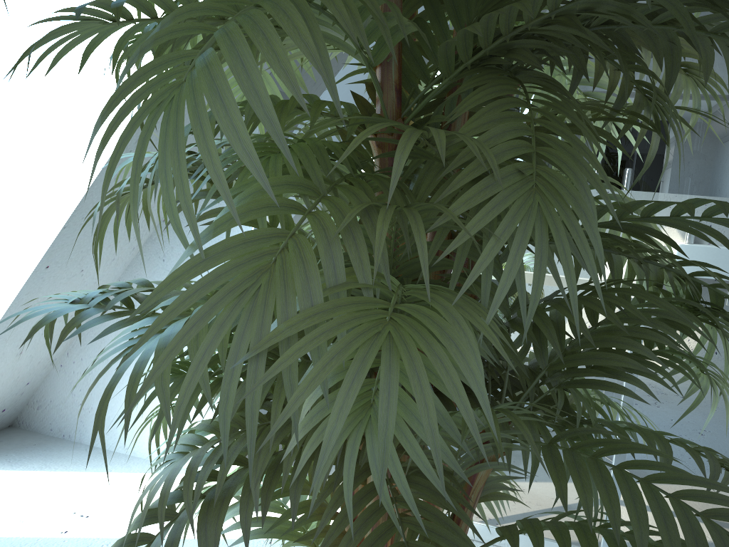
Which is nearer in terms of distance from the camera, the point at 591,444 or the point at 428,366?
the point at 428,366

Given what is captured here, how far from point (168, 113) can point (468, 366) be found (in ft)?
0.78

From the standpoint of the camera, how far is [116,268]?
87.5 inches

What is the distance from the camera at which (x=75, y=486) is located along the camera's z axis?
6.84ft

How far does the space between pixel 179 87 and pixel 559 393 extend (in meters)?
0.51

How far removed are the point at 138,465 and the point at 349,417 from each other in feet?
6.70

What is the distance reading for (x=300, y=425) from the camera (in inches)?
19.9

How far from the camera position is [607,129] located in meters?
0.86

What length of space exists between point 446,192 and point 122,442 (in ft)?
7.38

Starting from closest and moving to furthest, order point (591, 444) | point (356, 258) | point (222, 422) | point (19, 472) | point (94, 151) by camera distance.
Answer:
1. point (222, 422)
2. point (356, 258)
3. point (591, 444)
4. point (94, 151)
5. point (19, 472)

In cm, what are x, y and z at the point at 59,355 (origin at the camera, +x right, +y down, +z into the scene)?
(-115, 31, 239)

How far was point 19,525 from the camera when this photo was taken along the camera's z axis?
6.00 feet

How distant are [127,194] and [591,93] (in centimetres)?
70

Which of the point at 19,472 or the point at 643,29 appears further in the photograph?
the point at 19,472

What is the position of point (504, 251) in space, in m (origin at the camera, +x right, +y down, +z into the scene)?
(0.15, -0.02, 0.69)

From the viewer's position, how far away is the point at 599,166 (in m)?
0.48

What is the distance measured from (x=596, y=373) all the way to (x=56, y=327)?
2038 mm

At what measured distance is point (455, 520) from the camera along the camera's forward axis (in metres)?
0.70

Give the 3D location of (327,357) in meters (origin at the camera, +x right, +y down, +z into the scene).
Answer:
(-0.02, 0.04, 0.33)

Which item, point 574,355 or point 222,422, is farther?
point 574,355

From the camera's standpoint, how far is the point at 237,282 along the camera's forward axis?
369 millimetres

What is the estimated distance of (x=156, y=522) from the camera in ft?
2.00

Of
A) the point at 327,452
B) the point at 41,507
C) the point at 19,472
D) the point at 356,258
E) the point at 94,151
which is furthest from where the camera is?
the point at 19,472
